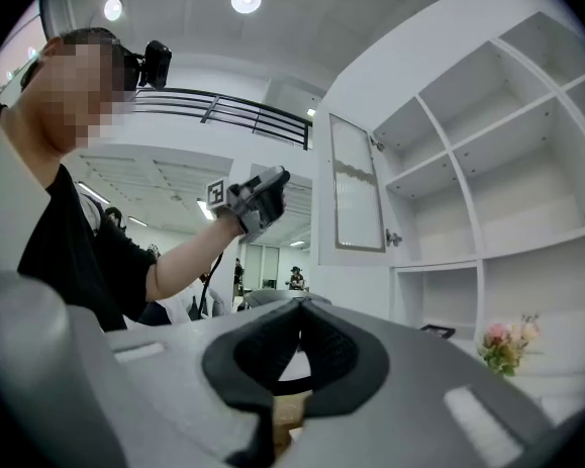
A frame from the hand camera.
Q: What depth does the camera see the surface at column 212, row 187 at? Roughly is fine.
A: 319mm
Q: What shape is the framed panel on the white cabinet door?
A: Roughly rectangular
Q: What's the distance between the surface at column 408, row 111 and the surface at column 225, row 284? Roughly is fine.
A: 1750mm
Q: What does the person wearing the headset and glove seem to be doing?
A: Possibly teleoperating a robot
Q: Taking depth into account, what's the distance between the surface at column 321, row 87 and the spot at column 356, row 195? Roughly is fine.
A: 3997mm
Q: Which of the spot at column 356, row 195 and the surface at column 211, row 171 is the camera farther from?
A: the surface at column 211, row 171
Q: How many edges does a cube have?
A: Twelve edges
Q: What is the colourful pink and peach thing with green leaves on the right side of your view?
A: It is a small bunch of flowers.
